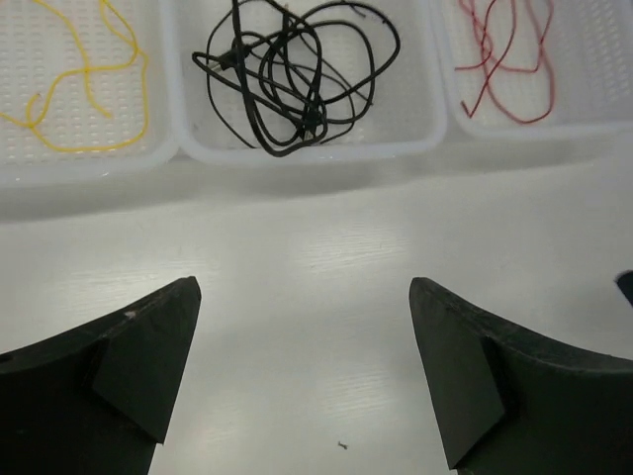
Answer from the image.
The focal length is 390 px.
From the viewpoint of this photo, the point at (57, 393) is 0.070 m away.
In this image, the depth of the point at (374, 309) is roughly 0.461 m.
As far as I can tell, the point at (246, 181) is 0.450 m from the camera.
The camera is separated from the point at (424, 110) by 0.412 m.
Of the point at (516, 455) and the point at (152, 232), the more distant from the viewpoint is the point at (152, 232).
The camera's distance to the point at (187, 15) comes out to 0.444 m.
